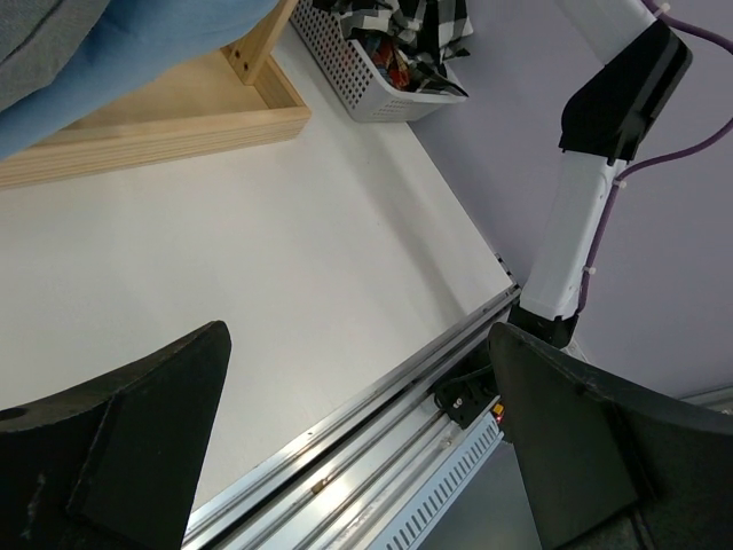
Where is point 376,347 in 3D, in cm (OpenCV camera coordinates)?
(1.0, 8.5, 55.6)

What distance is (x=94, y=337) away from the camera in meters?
0.38

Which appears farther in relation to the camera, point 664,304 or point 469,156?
point 469,156

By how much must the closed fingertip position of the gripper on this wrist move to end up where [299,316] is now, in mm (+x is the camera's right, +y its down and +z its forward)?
(-76, 23, 359)

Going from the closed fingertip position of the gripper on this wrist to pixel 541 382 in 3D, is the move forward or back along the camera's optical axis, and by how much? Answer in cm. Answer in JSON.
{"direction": "back", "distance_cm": 4.0}

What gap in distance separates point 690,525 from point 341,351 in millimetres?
467

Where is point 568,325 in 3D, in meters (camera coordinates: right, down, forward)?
(0.247, 0.058, 0.549)

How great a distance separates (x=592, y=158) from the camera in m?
0.47

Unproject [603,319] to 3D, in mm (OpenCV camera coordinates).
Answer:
(433, 74, 818)

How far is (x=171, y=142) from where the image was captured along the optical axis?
18.65 inches

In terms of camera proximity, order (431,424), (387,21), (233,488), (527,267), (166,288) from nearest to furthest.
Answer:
1. (233,488)
2. (166,288)
3. (431,424)
4. (387,21)
5. (527,267)

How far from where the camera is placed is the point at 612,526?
7.9cm

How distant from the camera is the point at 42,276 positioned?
374 mm

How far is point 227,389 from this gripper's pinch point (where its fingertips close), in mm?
315

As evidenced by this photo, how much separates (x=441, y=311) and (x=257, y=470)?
0.36m

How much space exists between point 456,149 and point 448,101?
0.13 meters

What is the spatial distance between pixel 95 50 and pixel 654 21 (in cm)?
47.0

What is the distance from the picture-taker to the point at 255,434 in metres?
0.42

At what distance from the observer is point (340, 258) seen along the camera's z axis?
1.936 feet

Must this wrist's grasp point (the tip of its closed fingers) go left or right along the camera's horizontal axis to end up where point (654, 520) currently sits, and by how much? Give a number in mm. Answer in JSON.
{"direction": "right", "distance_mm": 46}

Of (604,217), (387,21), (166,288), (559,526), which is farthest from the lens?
(387,21)

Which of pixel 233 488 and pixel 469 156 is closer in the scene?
pixel 233 488

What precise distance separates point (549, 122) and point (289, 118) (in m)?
0.47

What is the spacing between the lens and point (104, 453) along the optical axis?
0.08m

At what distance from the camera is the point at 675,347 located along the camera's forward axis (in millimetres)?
755

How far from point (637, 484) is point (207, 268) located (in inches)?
17.81

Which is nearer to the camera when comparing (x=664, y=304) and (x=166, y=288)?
(x=166, y=288)
